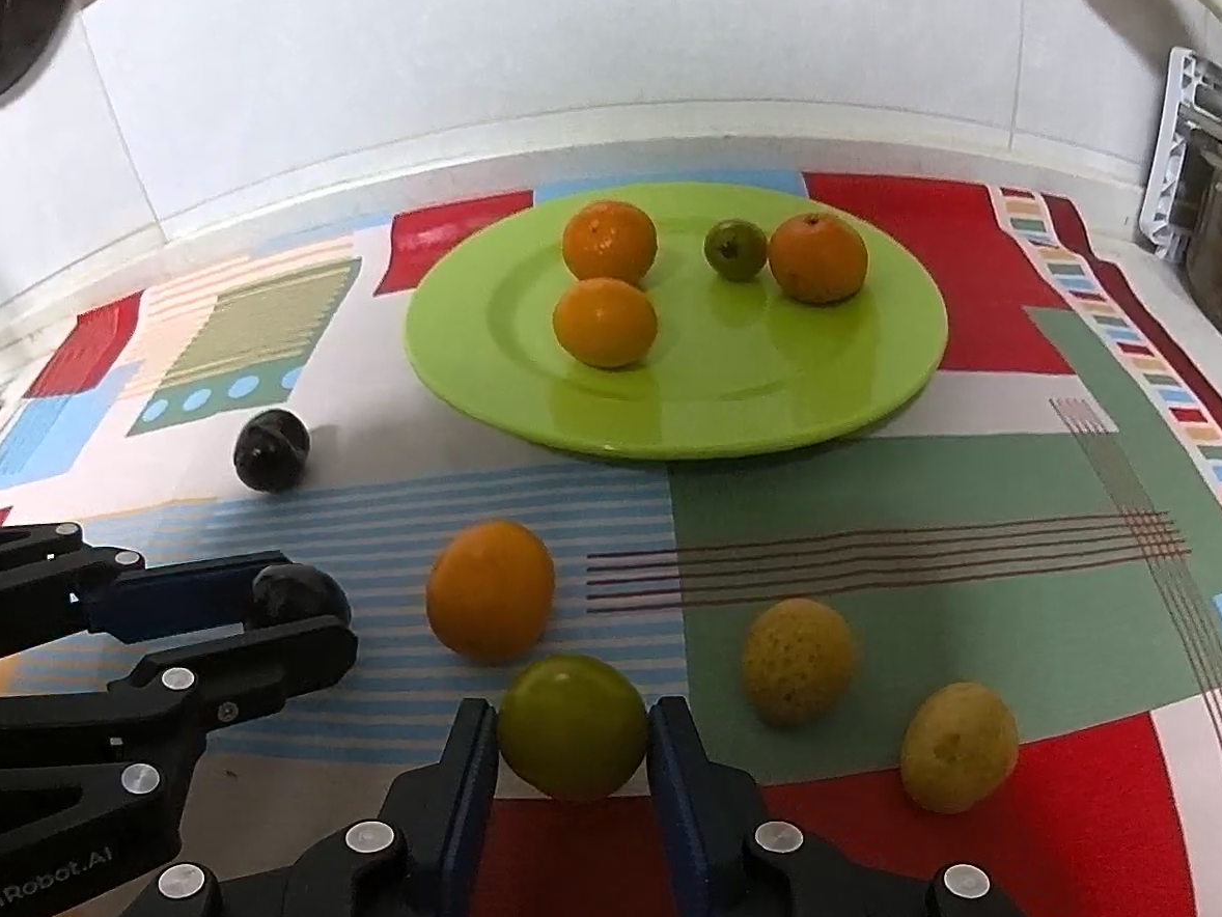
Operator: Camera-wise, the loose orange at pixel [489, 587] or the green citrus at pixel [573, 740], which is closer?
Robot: The green citrus.
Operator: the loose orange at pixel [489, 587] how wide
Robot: 30 millimetres.
